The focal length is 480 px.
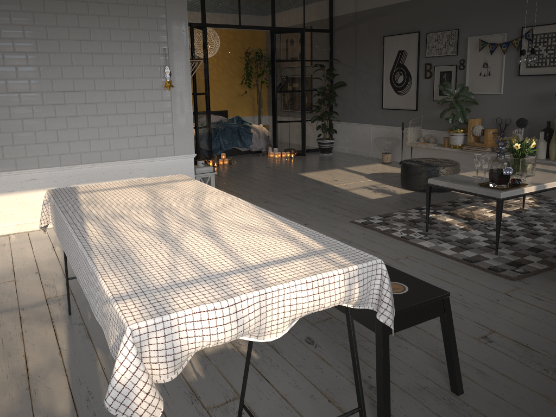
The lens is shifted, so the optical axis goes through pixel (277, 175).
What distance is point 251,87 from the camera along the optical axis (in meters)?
11.7

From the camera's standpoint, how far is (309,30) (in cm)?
916

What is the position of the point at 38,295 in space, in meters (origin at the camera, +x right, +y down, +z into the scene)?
(-1.59, 0.79, 3.18)

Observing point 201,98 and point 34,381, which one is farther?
point 201,98

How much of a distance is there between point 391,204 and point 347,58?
4587 millimetres

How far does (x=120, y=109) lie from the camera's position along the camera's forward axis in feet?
16.1

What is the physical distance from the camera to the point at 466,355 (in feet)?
7.84

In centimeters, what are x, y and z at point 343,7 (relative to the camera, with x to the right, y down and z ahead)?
(125, -318, 907)

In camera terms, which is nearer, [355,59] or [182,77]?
[182,77]

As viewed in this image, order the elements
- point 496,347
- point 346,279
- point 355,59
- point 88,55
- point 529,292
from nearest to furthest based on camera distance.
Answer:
point 346,279 → point 496,347 → point 529,292 → point 88,55 → point 355,59

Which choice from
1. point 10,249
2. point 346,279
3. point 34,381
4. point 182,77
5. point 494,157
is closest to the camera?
point 346,279

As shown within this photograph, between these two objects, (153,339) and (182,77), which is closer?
(153,339)

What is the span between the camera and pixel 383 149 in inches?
316

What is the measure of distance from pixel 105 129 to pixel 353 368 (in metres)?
3.94

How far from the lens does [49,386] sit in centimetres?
220

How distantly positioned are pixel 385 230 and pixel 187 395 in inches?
105

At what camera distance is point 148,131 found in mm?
5075

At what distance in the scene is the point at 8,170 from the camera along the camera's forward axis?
4.47m

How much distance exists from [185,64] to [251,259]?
400 centimetres

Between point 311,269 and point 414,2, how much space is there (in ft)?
23.4

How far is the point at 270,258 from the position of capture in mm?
1575

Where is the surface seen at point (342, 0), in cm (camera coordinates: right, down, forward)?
(122, -331, 909)

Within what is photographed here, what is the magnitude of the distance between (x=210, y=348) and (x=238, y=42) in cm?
972
